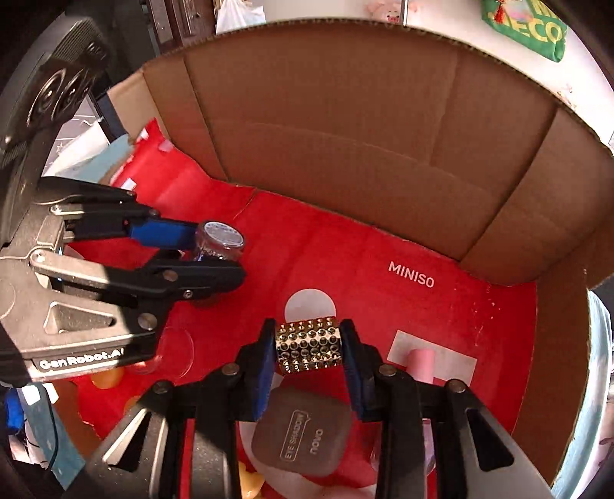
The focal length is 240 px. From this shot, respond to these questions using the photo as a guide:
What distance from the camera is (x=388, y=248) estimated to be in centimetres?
15.9

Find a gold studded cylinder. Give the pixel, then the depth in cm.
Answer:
(309, 344), 10.2 cm

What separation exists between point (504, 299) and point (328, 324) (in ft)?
0.462

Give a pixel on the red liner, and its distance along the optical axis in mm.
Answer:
[345,261], 158 mm

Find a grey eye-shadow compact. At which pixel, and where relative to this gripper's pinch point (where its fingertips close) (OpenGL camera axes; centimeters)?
(303, 438), offset (-0.3, -4.8, 3.5)

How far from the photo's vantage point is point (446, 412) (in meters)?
0.057

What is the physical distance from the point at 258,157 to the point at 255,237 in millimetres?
61

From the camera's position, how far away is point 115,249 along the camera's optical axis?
153mm

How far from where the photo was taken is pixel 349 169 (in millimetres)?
133

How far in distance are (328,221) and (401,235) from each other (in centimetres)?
5.5

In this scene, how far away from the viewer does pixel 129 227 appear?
0.341 ft

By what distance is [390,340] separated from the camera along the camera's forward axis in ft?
0.438

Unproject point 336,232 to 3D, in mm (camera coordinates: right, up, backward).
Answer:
(21, 25, -168)

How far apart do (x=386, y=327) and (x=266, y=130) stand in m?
0.148

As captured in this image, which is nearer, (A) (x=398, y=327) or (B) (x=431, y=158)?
(B) (x=431, y=158)

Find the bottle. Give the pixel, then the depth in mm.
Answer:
(221, 242), 119 mm

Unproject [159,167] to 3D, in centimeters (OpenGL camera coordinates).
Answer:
(-14.0, 9.3, -17.5)

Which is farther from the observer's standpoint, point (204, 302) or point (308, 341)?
point (204, 302)

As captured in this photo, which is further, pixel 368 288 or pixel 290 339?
pixel 368 288

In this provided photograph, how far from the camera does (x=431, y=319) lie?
0.136 meters

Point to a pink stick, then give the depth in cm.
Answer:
(421, 365), 11.0 cm

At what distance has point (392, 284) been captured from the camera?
148mm
